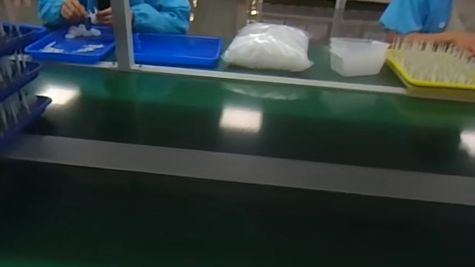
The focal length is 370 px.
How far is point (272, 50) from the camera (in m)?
1.19
